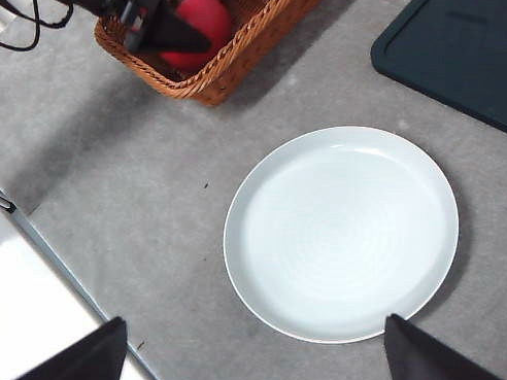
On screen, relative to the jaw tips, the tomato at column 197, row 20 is higher.
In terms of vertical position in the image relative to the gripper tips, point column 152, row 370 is further down.
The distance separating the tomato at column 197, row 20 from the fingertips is 15.7 inches.
